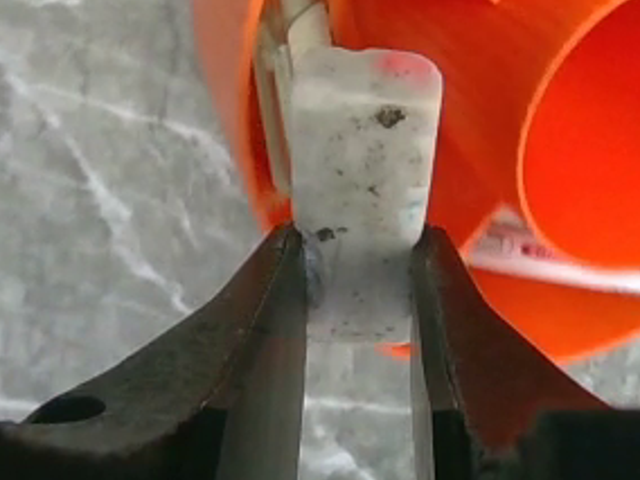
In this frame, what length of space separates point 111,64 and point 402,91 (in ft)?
0.475

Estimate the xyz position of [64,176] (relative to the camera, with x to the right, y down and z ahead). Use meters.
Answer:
(-0.072, -0.019, 0.258)

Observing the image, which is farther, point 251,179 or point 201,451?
point 251,179

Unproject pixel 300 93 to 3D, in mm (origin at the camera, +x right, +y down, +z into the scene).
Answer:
(-3, -20, 120)

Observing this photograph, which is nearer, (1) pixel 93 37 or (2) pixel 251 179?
(2) pixel 251 179

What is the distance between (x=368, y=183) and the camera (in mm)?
128

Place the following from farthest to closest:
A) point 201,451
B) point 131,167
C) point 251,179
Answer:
1. point 131,167
2. point 251,179
3. point 201,451

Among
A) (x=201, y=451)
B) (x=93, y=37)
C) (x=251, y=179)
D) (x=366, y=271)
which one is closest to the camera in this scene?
(x=201, y=451)

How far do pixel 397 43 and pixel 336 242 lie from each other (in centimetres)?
7.1

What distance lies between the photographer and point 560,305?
22.2cm

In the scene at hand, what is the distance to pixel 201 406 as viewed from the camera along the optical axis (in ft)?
0.255

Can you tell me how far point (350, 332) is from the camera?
0.497ft

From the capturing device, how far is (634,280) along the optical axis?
0.210m

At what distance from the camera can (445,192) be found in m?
0.196

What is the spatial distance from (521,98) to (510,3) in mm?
20

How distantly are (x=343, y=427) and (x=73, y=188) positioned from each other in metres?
0.143

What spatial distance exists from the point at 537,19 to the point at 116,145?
14.5cm

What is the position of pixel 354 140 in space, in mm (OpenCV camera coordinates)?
(5, -14, 123)

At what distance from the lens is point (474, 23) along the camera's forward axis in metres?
0.162

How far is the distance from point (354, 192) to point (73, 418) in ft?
0.211

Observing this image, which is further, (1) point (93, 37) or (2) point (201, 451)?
(1) point (93, 37)

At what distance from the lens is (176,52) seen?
0.247m

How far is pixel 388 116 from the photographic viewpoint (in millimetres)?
120
